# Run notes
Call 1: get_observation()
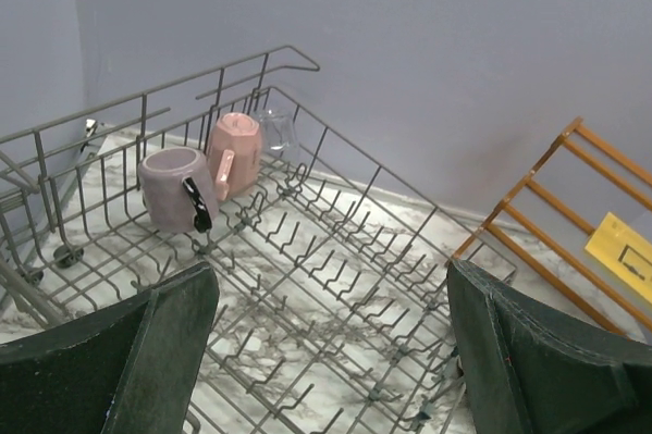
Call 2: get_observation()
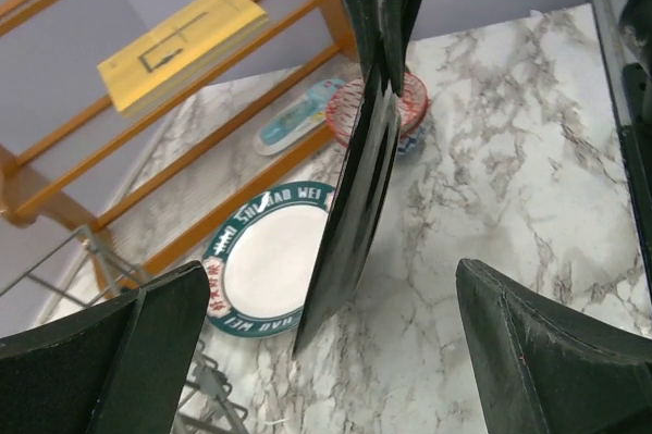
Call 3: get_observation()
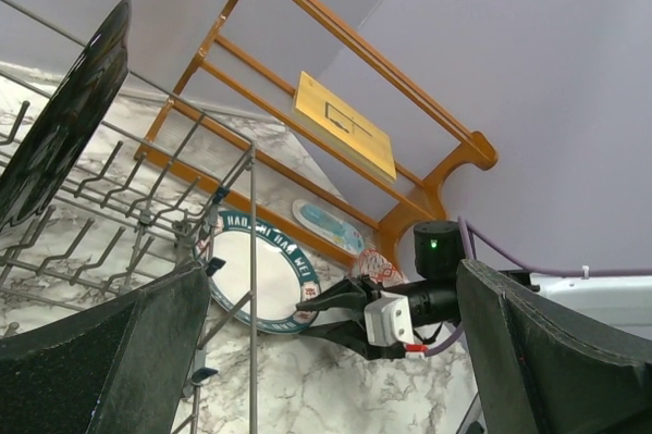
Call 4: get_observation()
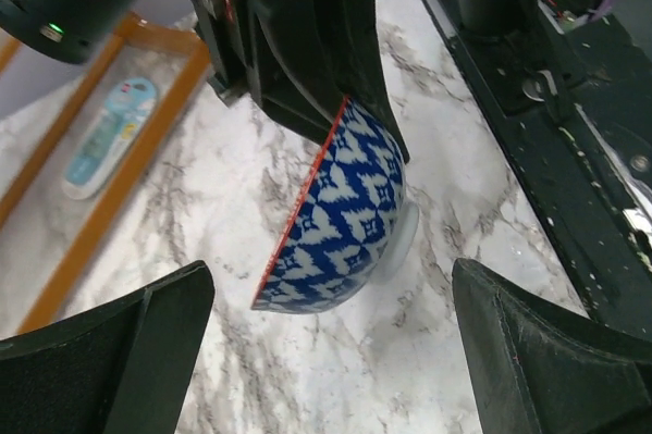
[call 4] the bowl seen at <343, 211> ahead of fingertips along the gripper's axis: 2.8 cm
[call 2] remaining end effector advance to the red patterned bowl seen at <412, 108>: 34.1 cm
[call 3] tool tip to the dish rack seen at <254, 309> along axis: 7.1 cm
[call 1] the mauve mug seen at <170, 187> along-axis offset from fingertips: 27.8 cm
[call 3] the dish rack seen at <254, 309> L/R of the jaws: left
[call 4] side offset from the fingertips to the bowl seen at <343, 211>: right: 0.4 cm
